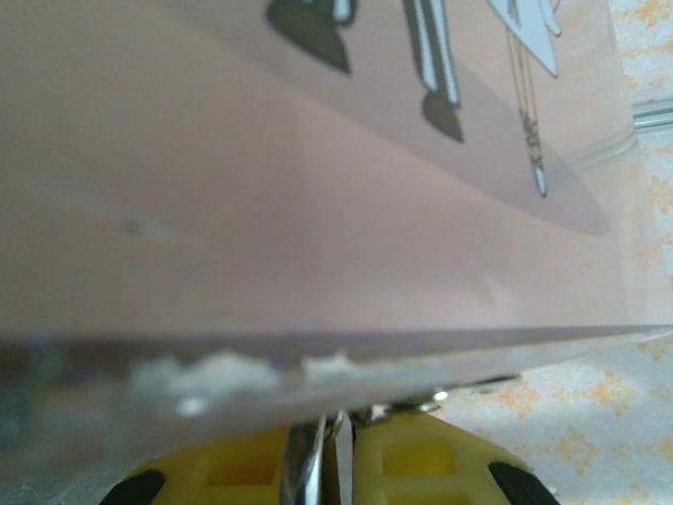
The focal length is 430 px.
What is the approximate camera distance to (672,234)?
63.2 cm

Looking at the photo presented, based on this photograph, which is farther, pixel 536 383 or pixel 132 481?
pixel 536 383

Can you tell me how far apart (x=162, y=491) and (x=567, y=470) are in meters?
0.67

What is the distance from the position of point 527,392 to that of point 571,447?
8.6 cm

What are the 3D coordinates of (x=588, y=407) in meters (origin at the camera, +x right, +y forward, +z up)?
(0.349, 0.591, -0.215)

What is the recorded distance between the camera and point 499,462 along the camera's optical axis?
0.06 metres

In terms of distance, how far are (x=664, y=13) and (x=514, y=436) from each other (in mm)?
569

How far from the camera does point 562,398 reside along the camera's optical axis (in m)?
0.60

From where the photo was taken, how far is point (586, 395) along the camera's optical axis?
595 millimetres

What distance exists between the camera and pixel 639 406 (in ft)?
1.89

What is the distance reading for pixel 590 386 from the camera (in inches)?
23.53

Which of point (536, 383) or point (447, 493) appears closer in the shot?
point (447, 493)

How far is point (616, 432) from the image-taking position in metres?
0.57

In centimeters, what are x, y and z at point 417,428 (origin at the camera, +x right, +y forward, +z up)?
(1.4, 7.3, -3.0)

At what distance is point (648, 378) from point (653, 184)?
0.960 ft

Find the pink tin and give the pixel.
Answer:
[315, 211]

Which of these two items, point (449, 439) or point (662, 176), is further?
point (662, 176)

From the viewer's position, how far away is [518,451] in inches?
23.40
